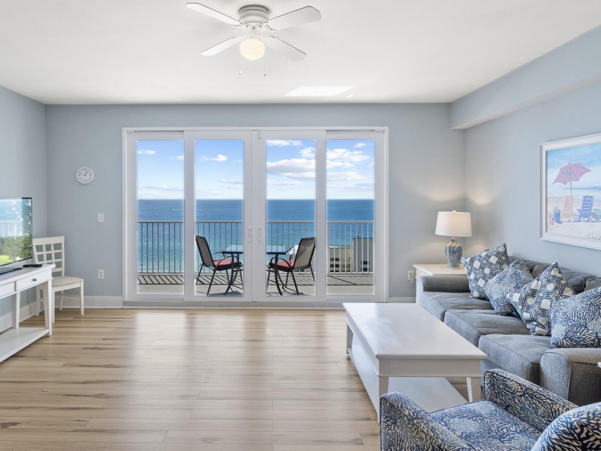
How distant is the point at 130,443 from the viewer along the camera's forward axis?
2.18 m

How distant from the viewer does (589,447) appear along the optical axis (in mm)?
942

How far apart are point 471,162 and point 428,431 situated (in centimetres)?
425

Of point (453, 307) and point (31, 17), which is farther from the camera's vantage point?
point (453, 307)

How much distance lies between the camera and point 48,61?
3.35 m

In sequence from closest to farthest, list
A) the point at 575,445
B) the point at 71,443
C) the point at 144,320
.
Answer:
the point at 575,445 < the point at 71,443 < the point at 144,320

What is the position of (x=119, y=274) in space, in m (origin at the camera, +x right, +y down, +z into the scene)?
(-2.29, 0.62, 5.05)

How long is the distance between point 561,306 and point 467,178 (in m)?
2.78

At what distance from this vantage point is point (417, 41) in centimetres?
301

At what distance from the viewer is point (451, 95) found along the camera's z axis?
4665 millimetres

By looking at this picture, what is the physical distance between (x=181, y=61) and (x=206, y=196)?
1.97 meters

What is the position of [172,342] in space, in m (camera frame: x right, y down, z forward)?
(-1.21, 1.11, 3.79)

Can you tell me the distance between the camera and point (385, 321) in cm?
297

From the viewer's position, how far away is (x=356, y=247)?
657 centimetres

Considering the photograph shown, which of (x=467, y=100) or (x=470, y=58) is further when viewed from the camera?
(x=467, y=100)

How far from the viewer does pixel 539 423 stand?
161 cm

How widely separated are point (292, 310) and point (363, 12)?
137 inches

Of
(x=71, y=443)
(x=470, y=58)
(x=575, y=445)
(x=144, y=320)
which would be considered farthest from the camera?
(x=144, y=320)

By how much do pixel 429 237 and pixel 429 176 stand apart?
2.51 ft

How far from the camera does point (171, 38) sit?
2.92 m

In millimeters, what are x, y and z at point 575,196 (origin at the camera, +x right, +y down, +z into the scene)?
(2166, -231, 3234)

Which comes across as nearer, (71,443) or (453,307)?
(71,443)

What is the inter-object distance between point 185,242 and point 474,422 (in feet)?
13.2
